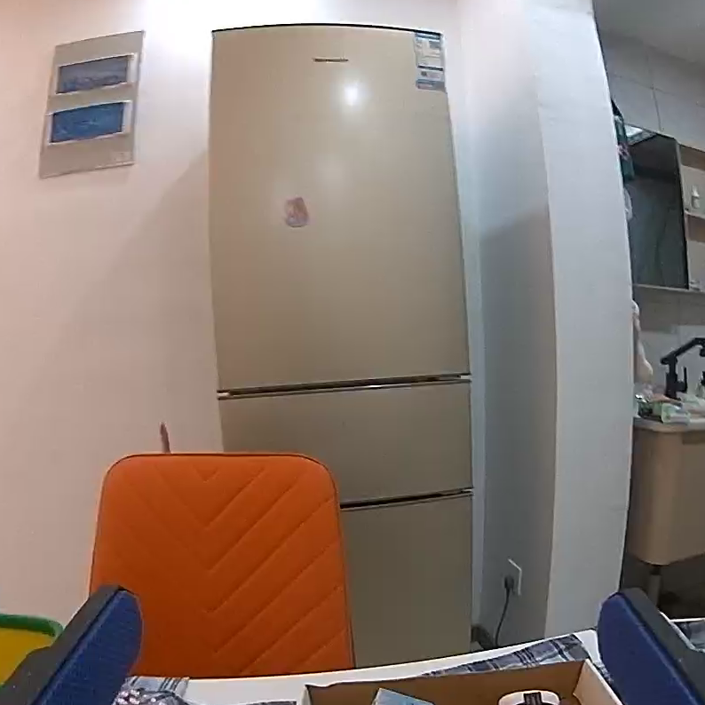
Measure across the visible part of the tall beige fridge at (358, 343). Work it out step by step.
Physical size ~ 50.7 cm
Edges: (217, 351), (466, 337)
Size in pixels = sqrt((466 - 217)**2 + (351 - 337)**2) = 249 px
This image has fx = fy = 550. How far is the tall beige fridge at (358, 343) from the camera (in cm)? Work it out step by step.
Distance from the camera = focal length * physical size / size in pixels = 550 * 50.7 / 249 = 112.0 cm
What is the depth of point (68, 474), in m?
1.493
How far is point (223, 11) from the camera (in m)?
1.343
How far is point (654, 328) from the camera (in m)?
1.747
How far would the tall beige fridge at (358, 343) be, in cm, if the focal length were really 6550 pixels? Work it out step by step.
Distance from the camera = focal length * physical size / size in pixels = 6550 * 50.7 / 249 = 1333.7 cm
